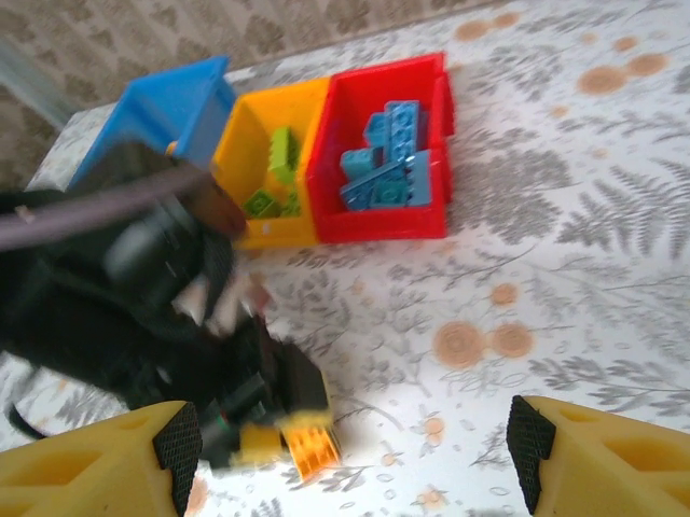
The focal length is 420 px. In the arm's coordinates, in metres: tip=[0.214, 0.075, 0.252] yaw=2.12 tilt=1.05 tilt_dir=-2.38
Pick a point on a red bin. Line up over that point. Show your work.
Red bin: at (377, 222)
Spot straight below the gripper: (475, 490)
Gap right in the image: about -0.044 m
Gap up in the image: about 0.211 m
Image right, in the arm's axes = (cos(yaw), sin(yaw)) = (cos(2.12), sin(2.12)) = (-0.522, 0.853)
Image up, in the arm's axes = (-sin(yaw), cos(yaw)) = (-0.853, -0.522)
Move = gap right * image right + gap up * image up = -0.044 * (-0.522, 0.853) + 0.211 * (-0.853, -0.522) = (-0.157, -0.148) m
New position = tip + move = (0.214, 0.075) + (-0.157, -0.148) = (0.057, -0.073) m
Distance to move = sqrt((-0.157)^2 + (-0.148)^2) = 0.216 m
Lined up to begin with (within 0.02 m)? 0.216 >= 0.02, so no
